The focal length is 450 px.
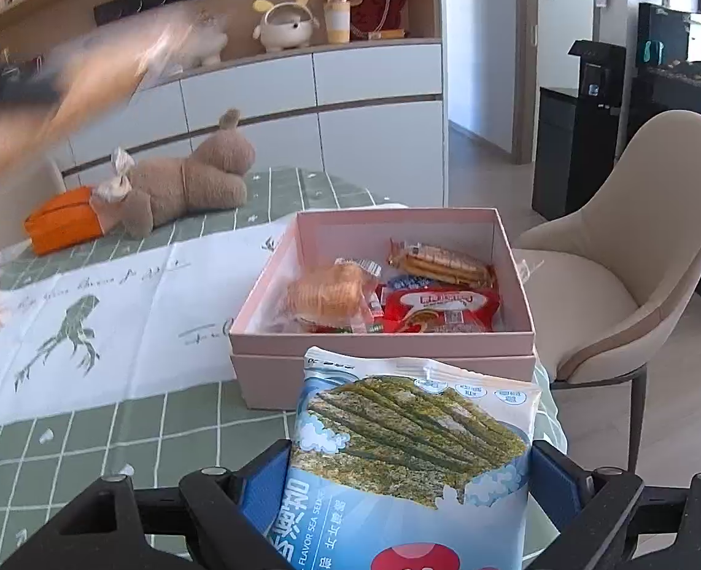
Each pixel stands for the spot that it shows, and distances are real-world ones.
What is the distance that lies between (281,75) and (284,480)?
4.633ft

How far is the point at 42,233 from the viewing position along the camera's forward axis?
636 millimetres

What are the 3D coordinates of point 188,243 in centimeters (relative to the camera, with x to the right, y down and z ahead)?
(-21.7, -5.9, 58.9)

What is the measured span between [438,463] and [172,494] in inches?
2.73

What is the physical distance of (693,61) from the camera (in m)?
1.49

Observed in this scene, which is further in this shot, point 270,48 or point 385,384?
point 270,48

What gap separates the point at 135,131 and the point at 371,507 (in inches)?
59.09

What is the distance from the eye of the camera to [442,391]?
0.13 meters

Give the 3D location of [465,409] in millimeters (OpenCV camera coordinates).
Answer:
(32, 35, 123)

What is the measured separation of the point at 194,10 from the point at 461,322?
5.248 ft

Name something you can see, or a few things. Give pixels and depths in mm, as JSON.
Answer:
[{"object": "blue seaweed snack bag", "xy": [410, 454], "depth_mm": 117}, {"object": "beige chair", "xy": [638, 269], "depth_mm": 873}, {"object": "white printed cloth", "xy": [97, 319], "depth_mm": 459}, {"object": "orange bag", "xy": [61, 226], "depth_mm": 637}, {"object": "green checked tablecloth", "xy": [36, 478], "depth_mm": 279}, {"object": "brown stuffed toy", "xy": [189, 183], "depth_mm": 636}]

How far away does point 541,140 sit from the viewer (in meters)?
2.19

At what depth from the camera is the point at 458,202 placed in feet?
8.31

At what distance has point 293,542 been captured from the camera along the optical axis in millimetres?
105

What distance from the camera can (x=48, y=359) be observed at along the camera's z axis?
410 mm

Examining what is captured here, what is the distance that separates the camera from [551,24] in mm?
2524

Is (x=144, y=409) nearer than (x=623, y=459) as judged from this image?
Yes

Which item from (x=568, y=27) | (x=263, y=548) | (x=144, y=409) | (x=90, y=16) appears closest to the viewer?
(x=263, y=548)
